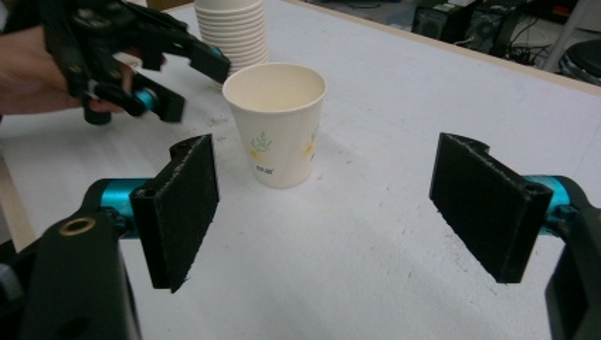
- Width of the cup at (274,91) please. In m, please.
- I'd estimate 0.058 m.
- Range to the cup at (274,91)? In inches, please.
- 9.9 in, roughly.
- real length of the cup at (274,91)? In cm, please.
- Looks like 9.9 cm.
